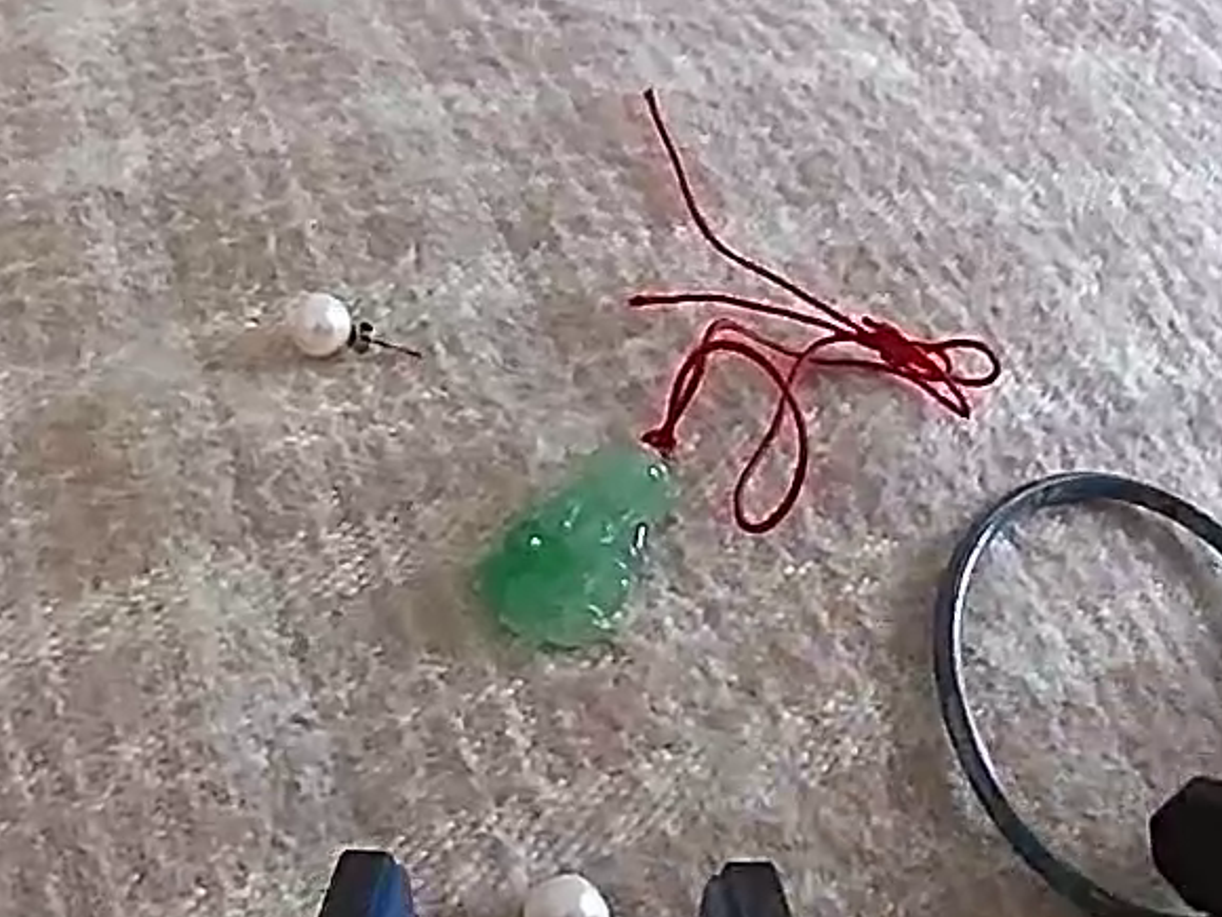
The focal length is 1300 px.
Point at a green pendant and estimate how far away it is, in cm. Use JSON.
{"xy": [557, 582], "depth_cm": 15.7}
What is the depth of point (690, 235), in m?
0.20
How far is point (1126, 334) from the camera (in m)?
0.21
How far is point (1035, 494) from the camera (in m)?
0.18
